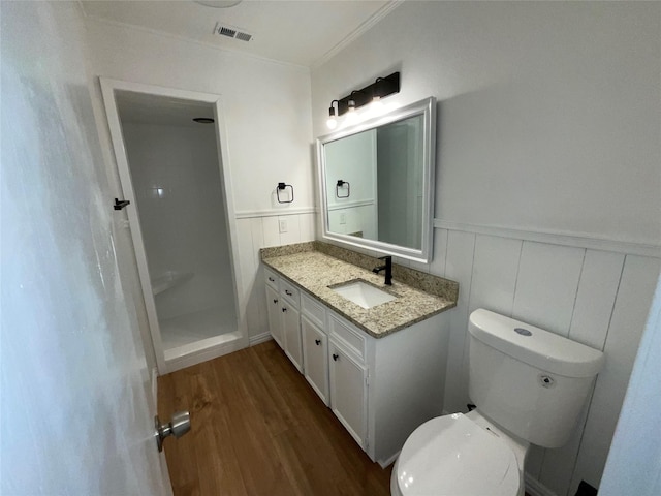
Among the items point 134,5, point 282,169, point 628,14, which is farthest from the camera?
point 282,169

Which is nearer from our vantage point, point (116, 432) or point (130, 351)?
point (116, 432)

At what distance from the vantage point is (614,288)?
0.92 metres

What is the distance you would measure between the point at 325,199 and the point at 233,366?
155 centimetres

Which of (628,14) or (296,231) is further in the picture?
(296,231)

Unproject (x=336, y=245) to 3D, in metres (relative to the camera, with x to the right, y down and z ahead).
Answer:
(0.05, -0.02, 2.28)

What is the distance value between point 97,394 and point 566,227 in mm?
1357

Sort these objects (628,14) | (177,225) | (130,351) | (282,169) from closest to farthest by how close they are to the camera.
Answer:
1. (130,351)
2. (628,14)
3. (282,169)
4. (177,225)

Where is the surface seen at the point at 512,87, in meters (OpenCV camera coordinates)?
(0.72, -0.64, 1.08)

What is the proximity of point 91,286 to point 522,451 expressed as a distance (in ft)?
4.82

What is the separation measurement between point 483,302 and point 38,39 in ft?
5.02

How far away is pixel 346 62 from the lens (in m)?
1.87

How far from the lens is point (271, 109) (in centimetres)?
217

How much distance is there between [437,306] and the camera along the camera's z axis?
1.36 meters

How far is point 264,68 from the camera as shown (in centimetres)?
209

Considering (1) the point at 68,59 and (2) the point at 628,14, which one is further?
(2) the point at 628,14

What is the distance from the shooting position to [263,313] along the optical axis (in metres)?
2.46

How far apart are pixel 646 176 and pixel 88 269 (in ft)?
4.55

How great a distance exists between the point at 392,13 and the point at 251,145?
1.25 metres

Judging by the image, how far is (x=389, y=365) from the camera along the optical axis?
1253 mm

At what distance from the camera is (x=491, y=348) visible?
1117mm

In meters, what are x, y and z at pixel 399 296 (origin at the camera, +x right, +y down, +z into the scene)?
(0.39, 0.27, 1.52)

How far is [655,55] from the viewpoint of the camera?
0.77 meters
